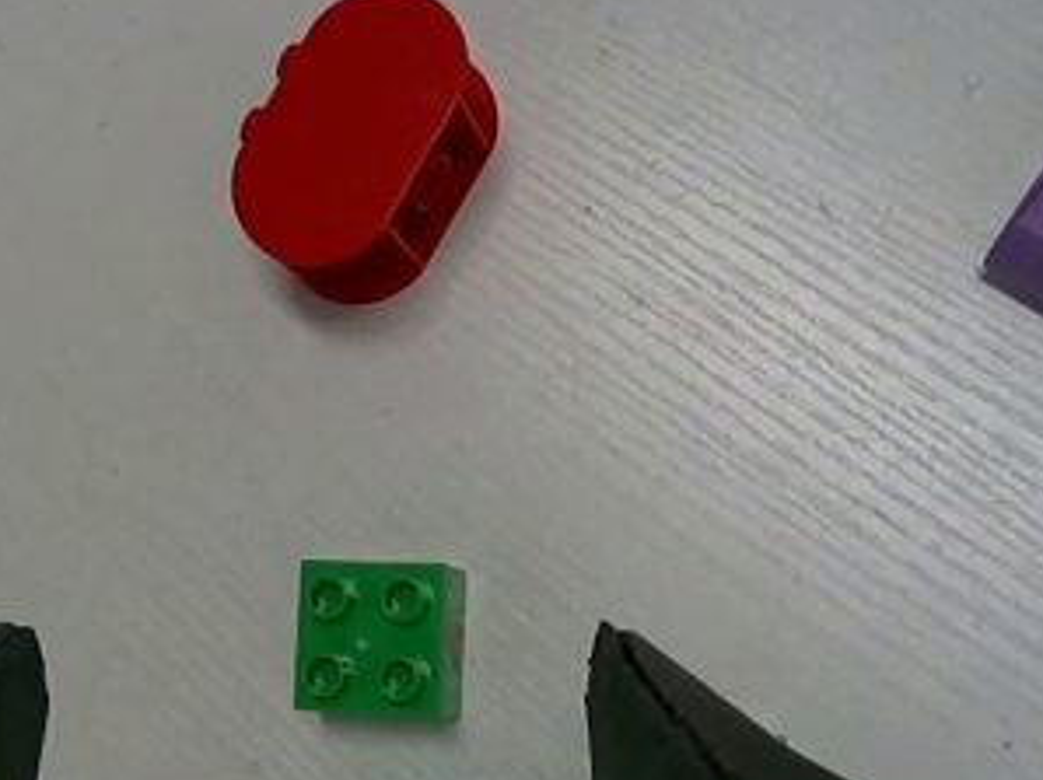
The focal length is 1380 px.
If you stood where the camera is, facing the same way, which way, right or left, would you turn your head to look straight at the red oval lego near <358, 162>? left
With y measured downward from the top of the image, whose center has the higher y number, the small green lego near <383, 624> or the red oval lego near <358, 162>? the small green lego
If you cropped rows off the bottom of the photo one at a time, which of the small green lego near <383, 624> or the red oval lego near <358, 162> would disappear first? the small green lego
